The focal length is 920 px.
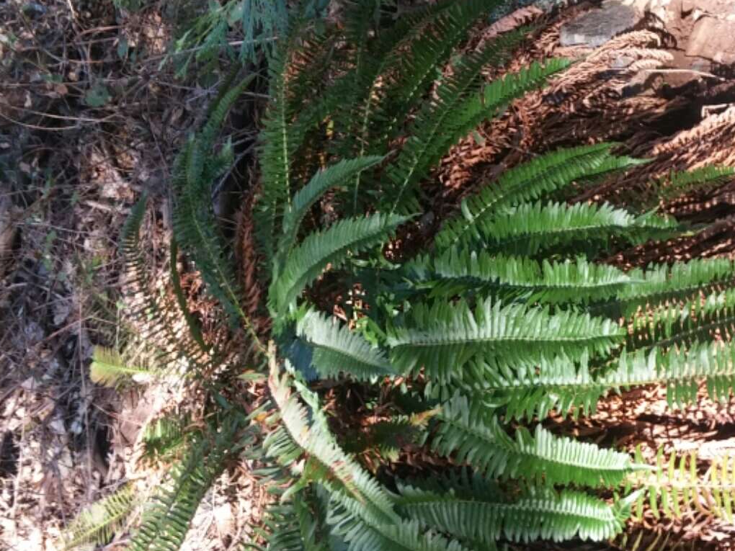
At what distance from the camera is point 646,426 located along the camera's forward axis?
93.0 inches

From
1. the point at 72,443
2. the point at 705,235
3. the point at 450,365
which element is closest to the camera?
the point at 450,365

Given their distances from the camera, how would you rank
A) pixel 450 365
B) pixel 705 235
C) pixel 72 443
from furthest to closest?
pixel 72 443, pixel 705 235, pixel 450 365

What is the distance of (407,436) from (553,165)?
0.78m

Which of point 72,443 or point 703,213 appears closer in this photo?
point 703,213

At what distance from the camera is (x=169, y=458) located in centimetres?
270

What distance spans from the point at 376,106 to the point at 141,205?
0.71 metres

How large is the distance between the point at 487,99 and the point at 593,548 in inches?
48.4

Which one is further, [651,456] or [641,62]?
[641,62]

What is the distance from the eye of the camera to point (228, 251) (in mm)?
2988

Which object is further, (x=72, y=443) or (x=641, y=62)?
(x=72, y=443)

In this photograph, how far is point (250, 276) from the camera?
2.57 m

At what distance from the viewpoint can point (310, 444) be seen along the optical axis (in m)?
2.18

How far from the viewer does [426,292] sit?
2383mm

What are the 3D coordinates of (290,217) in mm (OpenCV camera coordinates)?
(-185, -141, 2289)

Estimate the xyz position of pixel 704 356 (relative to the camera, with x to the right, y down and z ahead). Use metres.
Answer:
(0.78, 0.19, 2.05)

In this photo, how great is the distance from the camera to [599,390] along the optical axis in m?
2.08

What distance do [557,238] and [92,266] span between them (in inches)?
73.5

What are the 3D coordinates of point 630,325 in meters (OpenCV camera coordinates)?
(0.65, 0.12, 2.20)

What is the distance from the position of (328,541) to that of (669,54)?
1.80 metres

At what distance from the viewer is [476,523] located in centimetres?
210

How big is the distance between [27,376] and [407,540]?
6.69ft

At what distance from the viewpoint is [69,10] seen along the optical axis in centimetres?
364
